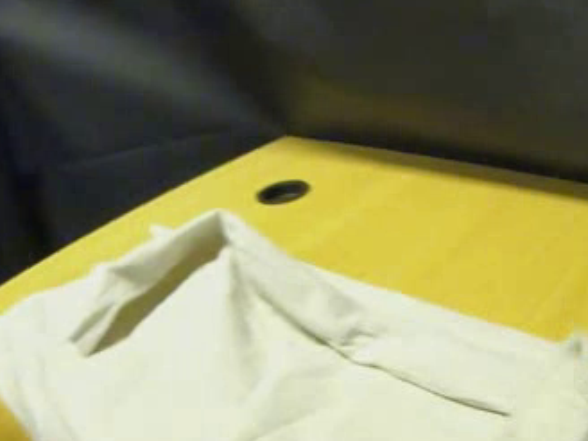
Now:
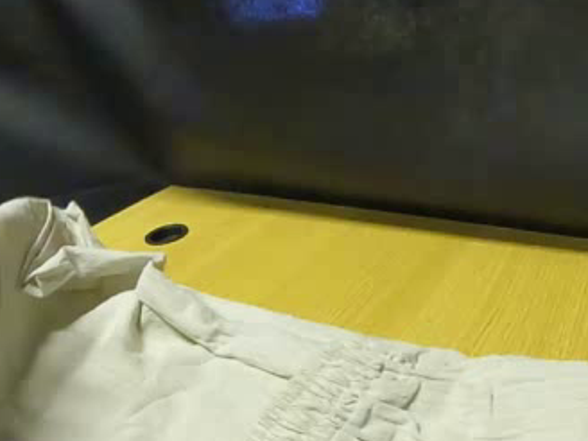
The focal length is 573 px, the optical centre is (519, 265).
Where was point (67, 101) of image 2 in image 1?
[165, 41]
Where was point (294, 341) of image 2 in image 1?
[465, 347]
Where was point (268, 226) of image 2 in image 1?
[408, 190]
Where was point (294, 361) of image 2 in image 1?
[469, 377]
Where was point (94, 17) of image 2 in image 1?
out of view
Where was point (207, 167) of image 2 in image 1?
[334, 117]
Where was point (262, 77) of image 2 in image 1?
[412, 12]
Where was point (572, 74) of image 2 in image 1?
out of view
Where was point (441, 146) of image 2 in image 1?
out of view
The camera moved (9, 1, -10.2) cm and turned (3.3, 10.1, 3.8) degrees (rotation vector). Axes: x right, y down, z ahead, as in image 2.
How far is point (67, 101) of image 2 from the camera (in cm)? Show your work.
In image 1: (165, 41)
Lens distortion: too large to triangulate
Depth by eye ≈ 61.8 cm
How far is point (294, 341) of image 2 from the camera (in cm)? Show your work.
In image 1: (465, 347)
Lens distortion: too large to triangulate
Depth by eye ≈ 41.7 cm
